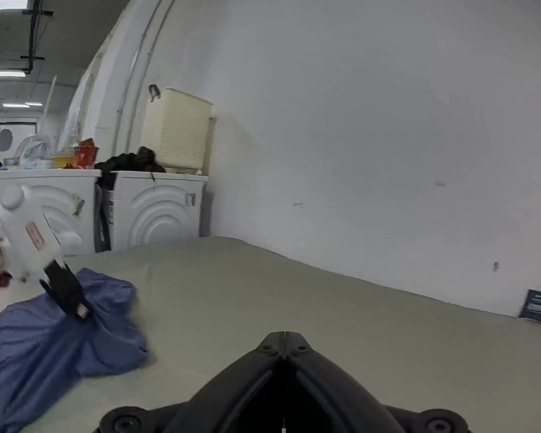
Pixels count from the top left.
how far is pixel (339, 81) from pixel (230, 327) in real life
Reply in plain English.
About 44.7in.
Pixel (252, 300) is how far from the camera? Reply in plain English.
24.0in, roughly.
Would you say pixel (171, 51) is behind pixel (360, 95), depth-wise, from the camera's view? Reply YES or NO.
YES
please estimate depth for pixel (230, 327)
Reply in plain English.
Pixel (230, 327) sits about 18.2in away.
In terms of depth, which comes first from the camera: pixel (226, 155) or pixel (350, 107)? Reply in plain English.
Going with pixel (350, 107).
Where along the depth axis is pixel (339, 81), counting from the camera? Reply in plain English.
38.2in from the camera.
